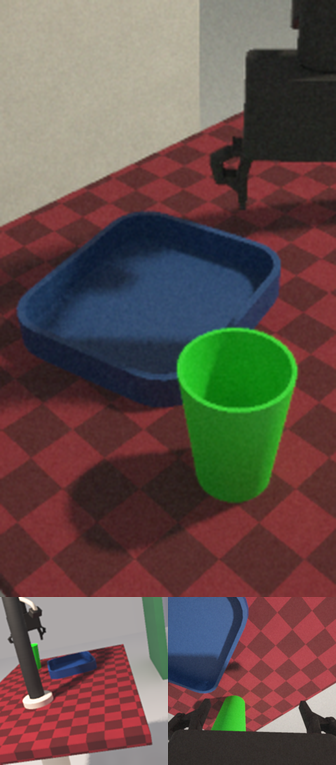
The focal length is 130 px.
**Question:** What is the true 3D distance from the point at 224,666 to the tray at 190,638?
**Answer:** 3.3 inches

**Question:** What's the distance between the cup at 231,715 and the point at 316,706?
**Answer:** 56.8 inches

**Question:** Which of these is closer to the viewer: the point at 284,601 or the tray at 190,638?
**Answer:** the point at 284,601

